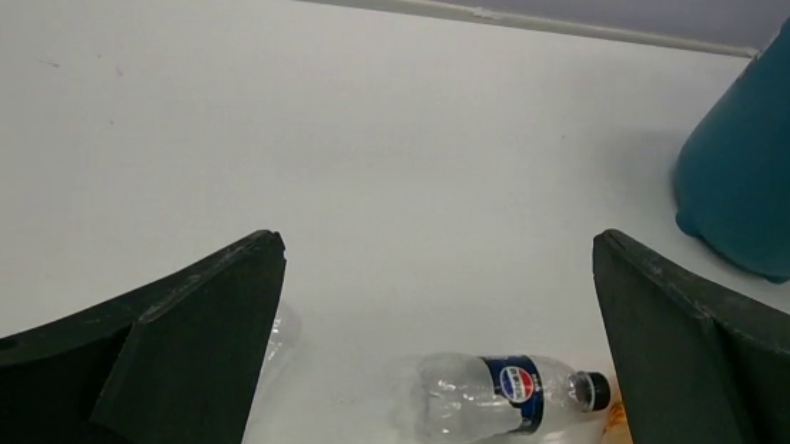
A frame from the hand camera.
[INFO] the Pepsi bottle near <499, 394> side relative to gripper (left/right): right
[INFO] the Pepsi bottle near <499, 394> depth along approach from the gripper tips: 5 centimeters
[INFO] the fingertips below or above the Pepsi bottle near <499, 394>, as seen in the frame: above
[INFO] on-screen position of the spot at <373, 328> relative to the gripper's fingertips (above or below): below
